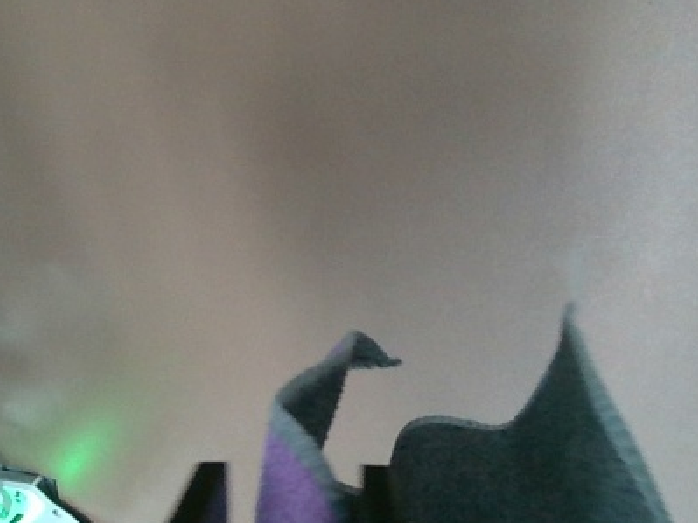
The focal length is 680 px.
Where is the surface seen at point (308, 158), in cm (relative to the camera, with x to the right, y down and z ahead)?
(-2.6, -6.6, 43.3)

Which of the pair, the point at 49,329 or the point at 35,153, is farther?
the point at 49,329

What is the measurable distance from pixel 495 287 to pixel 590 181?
0.093m

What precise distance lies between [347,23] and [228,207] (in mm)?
157

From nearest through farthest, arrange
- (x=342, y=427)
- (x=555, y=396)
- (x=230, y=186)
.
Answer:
(x=555, y=396), (x=230, y=186), (x=342, y=427)

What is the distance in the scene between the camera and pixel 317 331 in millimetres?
507

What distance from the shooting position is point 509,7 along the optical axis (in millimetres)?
350

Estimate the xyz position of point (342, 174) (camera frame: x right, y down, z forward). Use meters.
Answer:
(-0.005, -0.055, 0.431)

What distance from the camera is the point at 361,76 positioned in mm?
393

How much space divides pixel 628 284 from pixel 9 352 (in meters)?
0.561

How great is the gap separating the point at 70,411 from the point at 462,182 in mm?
481

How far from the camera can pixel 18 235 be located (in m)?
0.560

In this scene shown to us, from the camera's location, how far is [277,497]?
16.5 cm

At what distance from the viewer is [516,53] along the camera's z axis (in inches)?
14.19

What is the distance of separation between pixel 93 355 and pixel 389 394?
280mm

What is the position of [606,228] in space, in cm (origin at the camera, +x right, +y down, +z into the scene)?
(14.9, -1.9, 39.5)

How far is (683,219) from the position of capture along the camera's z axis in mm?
379

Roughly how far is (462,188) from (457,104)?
0.052 meters

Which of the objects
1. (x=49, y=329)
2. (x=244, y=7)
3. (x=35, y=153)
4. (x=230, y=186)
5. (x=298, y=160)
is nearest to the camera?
(x=244, y=7)

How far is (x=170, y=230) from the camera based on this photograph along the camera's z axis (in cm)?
50.1

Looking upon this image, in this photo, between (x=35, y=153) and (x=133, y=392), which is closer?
(x=35, y=153)

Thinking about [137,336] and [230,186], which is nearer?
[230,186]

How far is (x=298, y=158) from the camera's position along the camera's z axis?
435 millimetres
